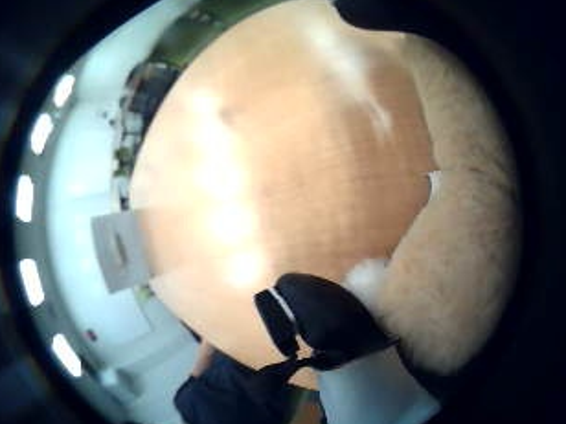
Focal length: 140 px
The point at 313,90 lies at roughly 7.7 cm from the camera.
From where the picture was taken, the point at 241,133 is about 10.4 cm away.
Comparing the point at 168,270 and the point at 337,228, the smaller distance from the camera belongs to the point at 337,228.
Given the point at 136,281 and the point at 193,131, the farther one from the lens is the point at 136,281.
